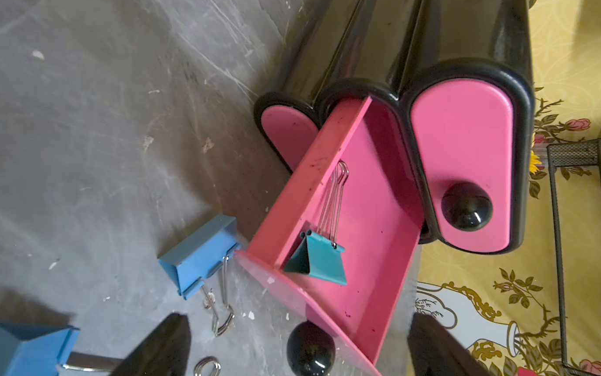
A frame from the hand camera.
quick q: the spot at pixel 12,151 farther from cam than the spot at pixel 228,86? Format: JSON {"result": false}
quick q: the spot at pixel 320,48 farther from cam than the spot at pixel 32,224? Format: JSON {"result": true}
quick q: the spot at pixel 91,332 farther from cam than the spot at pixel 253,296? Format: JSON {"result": false}
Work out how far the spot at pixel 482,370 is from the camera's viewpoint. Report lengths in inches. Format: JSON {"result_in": 2.9}
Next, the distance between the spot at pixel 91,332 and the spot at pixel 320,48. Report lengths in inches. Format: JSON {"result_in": 9.0}
